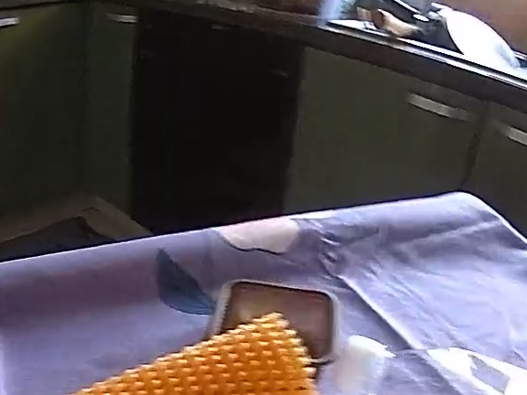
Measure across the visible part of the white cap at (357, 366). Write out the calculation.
Actual size ≈ 3.0 cm
Endpoints: (345, 392), (371, 339)
Size in the image = √((371 - 345)² + (392 - 339)²) = 59 px
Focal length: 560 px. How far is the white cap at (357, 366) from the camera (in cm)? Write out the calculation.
Distance = focal length × actual size / size in the image = 560 × 3.0 / 59 = 28.5 cm
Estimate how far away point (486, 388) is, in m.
0.325
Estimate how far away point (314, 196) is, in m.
1.201
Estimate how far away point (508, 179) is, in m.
0.900
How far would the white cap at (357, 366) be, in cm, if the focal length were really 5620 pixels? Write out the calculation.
Distance = focal length × actual size / size in the image = 5620 × 3.0 / 59 = 285.8 cm
